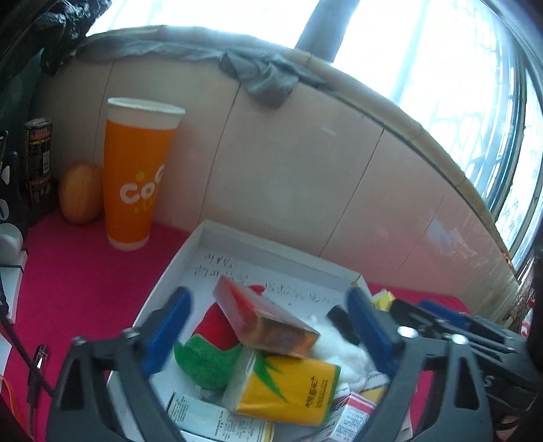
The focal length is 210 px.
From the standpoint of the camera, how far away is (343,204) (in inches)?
11.38

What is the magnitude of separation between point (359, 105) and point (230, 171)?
0.21 metres

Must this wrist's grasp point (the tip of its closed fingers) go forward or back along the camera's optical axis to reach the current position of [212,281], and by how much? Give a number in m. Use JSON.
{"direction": "forward", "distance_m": 0.105}

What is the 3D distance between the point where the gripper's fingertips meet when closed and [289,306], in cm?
13.6

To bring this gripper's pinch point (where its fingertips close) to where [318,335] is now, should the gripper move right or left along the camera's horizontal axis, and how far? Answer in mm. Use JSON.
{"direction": "right", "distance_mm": 33}

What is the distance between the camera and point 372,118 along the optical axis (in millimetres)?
259

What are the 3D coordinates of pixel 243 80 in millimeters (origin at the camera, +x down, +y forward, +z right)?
(-168, 190, -28)

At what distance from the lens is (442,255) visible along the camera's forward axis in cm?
36.8

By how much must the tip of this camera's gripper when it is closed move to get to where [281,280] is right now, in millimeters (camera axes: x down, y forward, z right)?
(34, 155, 17)

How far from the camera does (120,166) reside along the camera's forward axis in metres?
0.15

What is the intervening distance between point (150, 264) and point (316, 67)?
327 mm

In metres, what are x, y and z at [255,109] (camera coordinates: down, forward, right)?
(-0.143, 0.218, -0.016)

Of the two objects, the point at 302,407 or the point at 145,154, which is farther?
the point at 145,154

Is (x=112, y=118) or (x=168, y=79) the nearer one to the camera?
(x=112, y=118)

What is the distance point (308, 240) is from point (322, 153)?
13.1 cm

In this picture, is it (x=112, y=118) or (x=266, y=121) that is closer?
(x=112, y=118)

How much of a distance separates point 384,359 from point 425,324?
0.220 feet

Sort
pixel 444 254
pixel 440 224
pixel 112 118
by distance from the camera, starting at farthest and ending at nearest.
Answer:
pixel 444 254
pixel 440 224
pixel 112 118

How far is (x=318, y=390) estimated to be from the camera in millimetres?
109

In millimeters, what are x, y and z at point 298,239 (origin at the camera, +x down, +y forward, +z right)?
(13, 313, 45)

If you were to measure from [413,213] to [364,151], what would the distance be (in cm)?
15.6

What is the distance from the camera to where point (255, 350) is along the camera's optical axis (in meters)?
0.11

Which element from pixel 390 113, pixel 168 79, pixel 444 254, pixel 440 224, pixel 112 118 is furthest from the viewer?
pixel 444 254

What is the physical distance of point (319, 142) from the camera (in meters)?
0.24

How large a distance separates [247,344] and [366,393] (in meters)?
0.13

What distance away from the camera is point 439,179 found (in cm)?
27.5

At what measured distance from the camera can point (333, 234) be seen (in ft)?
1.03
